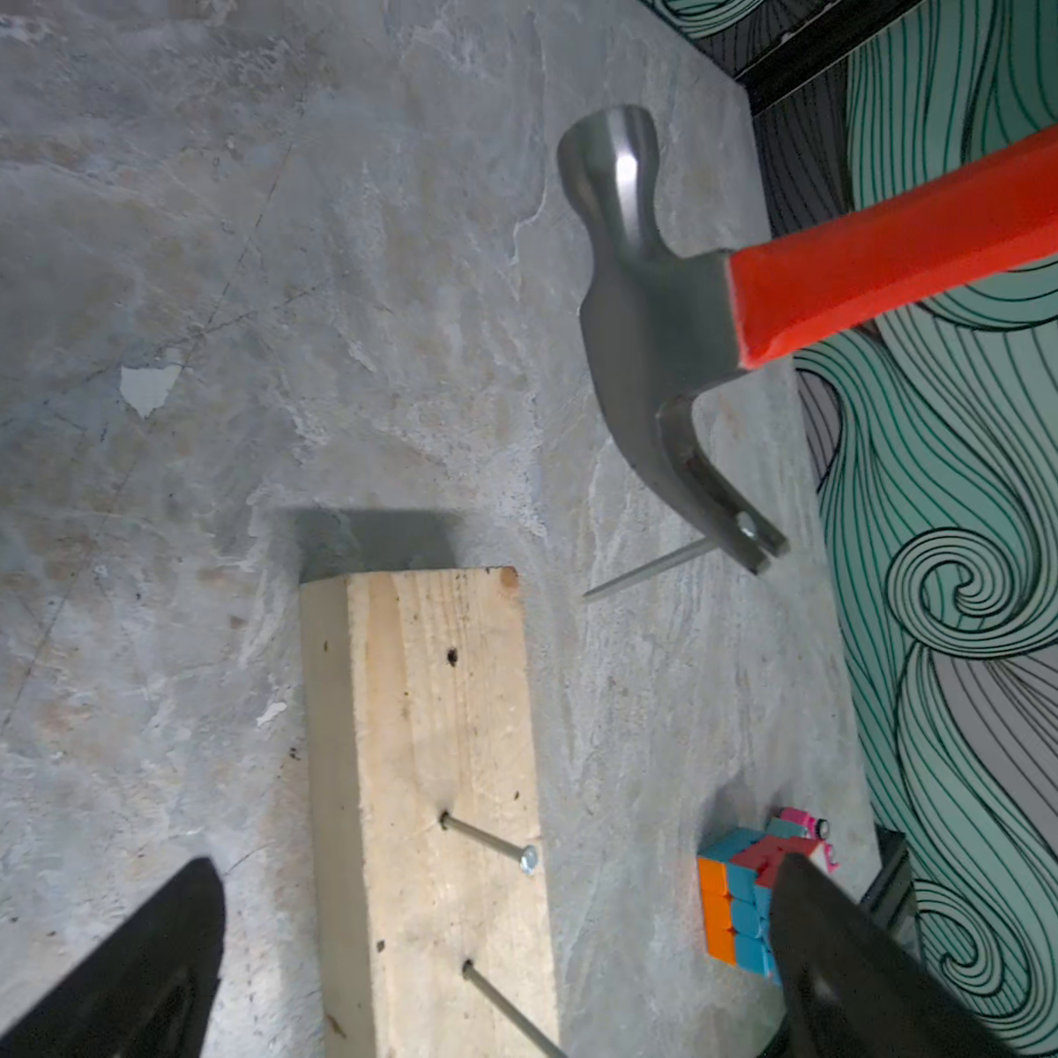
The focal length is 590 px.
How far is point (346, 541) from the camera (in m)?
0.237
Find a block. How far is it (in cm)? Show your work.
Location: (410, 641)
Endpoints: (312, 820), (538, 808)
Size in the image = sqrt((538 - 312)**2 + (820 - 808)**2) = 226 px
Actual size ~ 8.3 cm
Depth = focal length * actual size / size in the image = 590 * 8.3 / 226 = 21.7 cm
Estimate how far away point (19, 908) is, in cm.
16.1
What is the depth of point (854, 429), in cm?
59.2
